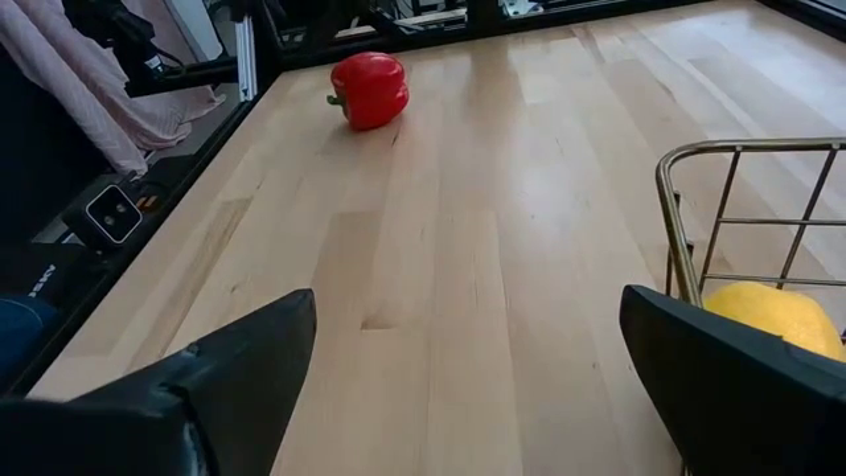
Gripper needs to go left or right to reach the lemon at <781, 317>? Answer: right
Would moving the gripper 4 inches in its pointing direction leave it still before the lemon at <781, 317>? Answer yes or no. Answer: no
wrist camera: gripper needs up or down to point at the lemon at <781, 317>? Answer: down
